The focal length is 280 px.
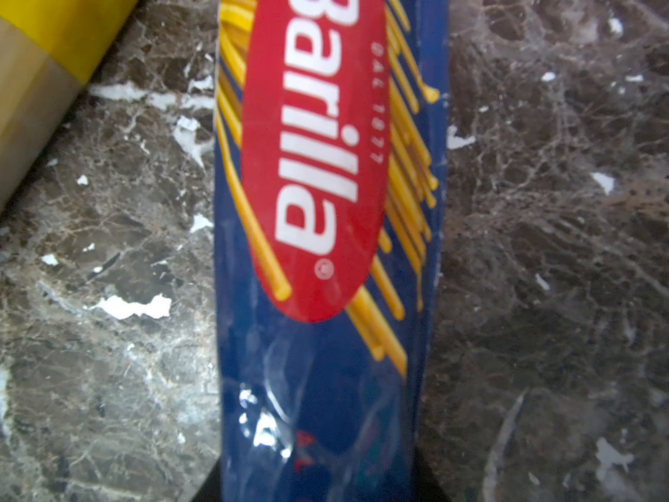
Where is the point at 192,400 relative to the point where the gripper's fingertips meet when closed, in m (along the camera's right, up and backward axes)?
(-0.048, -0.001, -0.011)

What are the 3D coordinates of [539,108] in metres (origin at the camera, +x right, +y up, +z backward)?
(0.075, 0.049, -0.110)

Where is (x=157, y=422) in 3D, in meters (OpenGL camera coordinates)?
(-0.069, -0.062, -0.103)

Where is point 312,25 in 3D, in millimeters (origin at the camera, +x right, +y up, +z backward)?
(-5, 45, -61)

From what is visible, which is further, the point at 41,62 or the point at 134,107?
the point at 134,107

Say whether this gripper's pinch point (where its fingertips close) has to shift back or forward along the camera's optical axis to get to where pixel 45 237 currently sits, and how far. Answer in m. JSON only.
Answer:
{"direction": "forward", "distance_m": 0.018}

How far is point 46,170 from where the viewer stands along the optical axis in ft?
0.369

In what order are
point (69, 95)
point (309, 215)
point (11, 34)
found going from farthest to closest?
point (69, 95), point (11, 34), point (309, 215)

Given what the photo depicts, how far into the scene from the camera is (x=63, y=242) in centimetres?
11.0

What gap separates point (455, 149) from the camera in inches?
4.32

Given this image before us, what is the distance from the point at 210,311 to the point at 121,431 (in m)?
0.056

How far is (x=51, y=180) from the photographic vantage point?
4.41 inches

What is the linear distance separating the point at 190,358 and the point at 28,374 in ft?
0.230

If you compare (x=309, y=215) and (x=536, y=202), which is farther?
(x=536, y=202)

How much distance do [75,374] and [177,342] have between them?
0.148ft

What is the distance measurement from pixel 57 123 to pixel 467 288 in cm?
17.3

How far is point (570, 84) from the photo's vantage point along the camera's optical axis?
0.111m

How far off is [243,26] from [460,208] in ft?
0.284

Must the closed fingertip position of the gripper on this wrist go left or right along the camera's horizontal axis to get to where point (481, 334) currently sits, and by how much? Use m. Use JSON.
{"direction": "right", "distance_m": 0.059}

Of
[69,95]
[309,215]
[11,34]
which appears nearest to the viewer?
[309,215]

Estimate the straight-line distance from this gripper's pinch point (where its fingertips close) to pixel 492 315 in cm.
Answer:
7.2

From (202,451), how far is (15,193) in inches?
5.07

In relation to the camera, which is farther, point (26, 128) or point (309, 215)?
point (26, 128)

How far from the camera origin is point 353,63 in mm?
61

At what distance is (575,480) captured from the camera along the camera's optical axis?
99mm

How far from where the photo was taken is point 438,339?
0.104 meters

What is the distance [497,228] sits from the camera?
10.7 centimetres
